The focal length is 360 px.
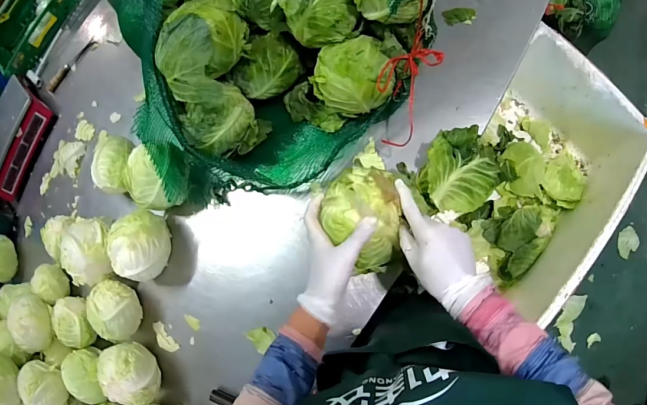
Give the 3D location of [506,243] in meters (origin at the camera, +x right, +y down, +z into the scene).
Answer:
(0.498, 0.112, 0.895)

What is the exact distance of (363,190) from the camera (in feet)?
1.38

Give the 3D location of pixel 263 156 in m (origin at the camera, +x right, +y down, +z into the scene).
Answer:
(-0.109, -0.083, 0.642)

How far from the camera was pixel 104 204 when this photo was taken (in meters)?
0.72

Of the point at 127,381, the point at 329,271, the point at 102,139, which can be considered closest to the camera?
the point at 329,271

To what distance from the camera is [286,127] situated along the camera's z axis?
64.8 cm

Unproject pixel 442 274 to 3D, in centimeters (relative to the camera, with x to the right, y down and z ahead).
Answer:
(12.9, 7.9, 37.6)

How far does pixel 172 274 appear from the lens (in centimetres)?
65.1

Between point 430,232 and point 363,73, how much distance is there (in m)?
0.26

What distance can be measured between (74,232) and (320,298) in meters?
0.52

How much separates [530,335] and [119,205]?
78.1 cm

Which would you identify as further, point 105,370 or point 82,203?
point 82,203

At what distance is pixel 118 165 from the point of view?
619mm

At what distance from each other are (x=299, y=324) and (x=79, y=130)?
77.0 cm

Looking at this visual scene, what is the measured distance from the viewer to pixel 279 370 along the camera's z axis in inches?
14.46

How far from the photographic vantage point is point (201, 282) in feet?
2.10

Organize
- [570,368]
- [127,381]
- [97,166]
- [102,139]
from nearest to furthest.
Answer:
[570,368] < [127,381] < [97,166] < [102,139]

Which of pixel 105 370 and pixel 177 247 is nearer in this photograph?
pixel 105 370

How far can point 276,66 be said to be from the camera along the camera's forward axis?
1.876 ft

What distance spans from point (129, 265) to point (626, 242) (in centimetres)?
174.0

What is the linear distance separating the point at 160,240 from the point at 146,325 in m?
0.20

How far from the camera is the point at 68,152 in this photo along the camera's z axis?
0.75 m
